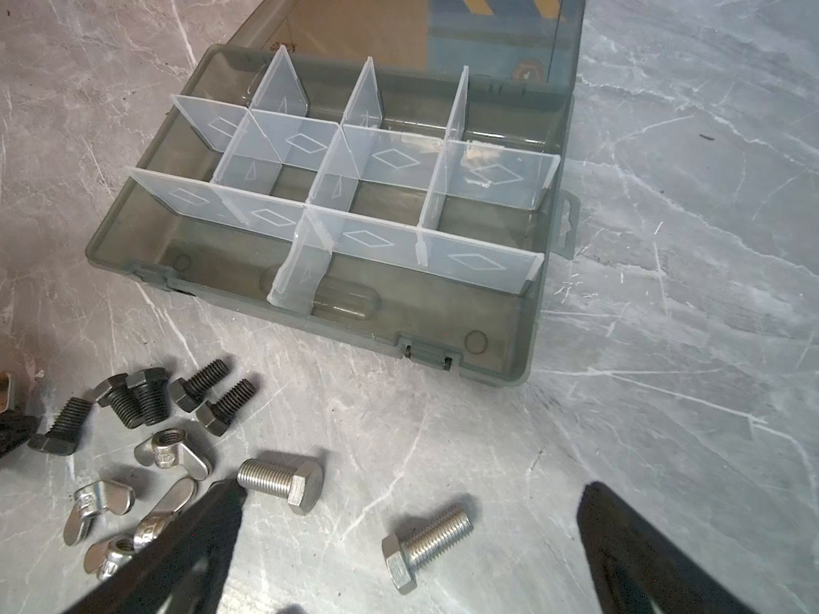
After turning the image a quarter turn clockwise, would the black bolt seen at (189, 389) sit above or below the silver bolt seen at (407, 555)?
Above.
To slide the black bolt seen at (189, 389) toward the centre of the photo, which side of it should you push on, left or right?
Left.
